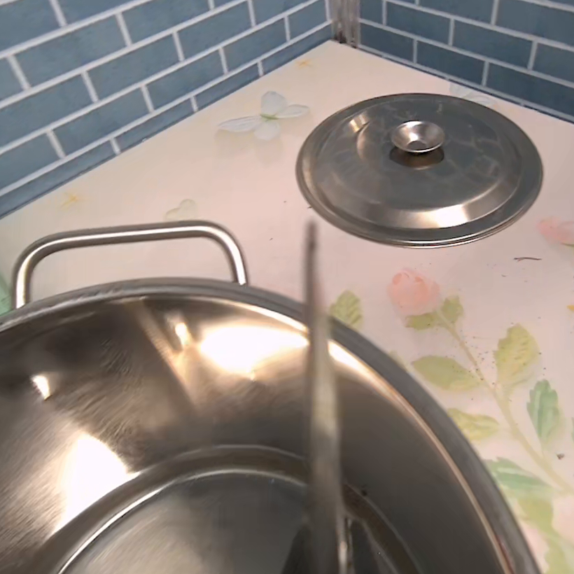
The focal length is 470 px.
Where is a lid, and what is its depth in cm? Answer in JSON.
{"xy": [418, 169], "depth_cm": 47.8}
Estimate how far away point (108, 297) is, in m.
0.19
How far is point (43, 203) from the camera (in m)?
0.52
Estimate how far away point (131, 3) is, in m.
0.54
